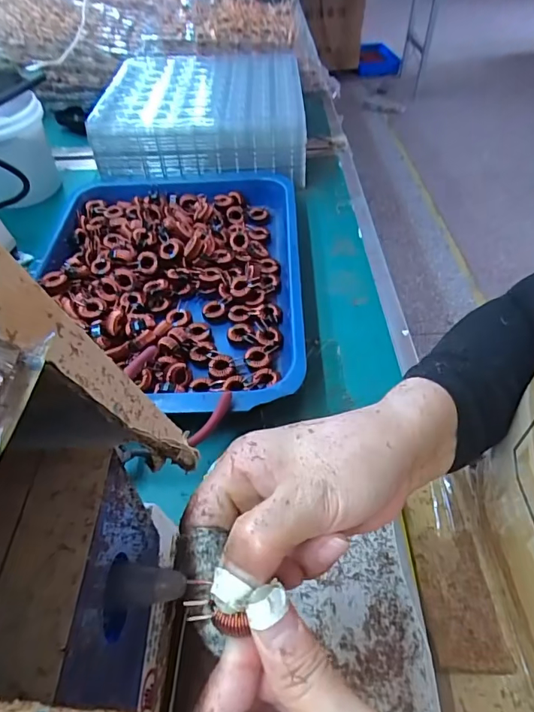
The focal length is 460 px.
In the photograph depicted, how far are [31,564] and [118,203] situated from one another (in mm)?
536

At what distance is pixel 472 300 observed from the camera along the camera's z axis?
5.167ft

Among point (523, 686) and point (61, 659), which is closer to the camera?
point (61, 659)

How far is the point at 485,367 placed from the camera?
0.282 meters

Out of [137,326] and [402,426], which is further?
[137,326]

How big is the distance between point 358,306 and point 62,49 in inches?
29.25

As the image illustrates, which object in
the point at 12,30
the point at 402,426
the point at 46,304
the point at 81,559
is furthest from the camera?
the point at 12,30

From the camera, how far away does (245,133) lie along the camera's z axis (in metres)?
0.599

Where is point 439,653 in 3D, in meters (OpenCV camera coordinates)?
(0.103, 0.177, 0.273)

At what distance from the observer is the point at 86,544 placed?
6.31 inches

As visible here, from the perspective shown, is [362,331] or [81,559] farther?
[362,331]

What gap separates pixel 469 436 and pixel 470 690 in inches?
5.80

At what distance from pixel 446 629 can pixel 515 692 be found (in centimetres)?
4.5

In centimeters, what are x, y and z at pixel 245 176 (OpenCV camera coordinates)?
(-3.0, -24.4, 62.6)

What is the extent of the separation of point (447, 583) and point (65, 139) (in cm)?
90.9

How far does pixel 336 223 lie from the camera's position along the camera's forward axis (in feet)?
1.970

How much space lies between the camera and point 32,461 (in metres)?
0.180

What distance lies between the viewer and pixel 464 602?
29.4cm

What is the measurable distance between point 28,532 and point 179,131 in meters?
0.559

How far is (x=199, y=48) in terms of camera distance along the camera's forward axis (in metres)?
0.807

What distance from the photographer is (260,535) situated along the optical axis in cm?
17.6

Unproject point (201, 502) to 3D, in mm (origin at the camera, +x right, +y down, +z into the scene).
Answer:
(-30, 67, 211)

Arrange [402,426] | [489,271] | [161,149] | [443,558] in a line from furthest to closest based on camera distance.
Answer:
[489,271], [161,149], [443,558], [402,426]
